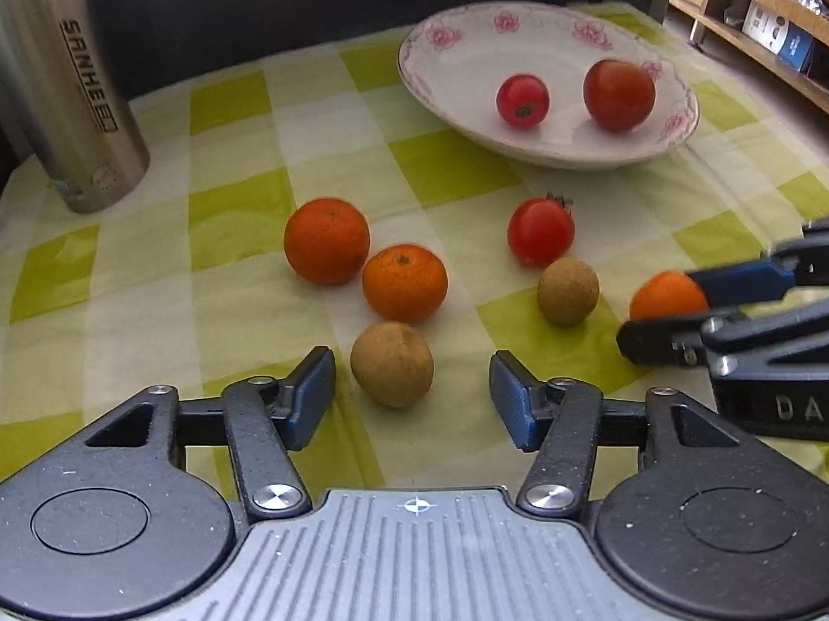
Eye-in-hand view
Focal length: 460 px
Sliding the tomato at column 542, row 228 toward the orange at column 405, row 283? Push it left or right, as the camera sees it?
left
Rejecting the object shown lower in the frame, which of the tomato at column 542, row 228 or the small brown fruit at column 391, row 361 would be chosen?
the tomato
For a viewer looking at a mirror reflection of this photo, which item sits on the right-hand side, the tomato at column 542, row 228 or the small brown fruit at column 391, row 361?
the small brown fruit
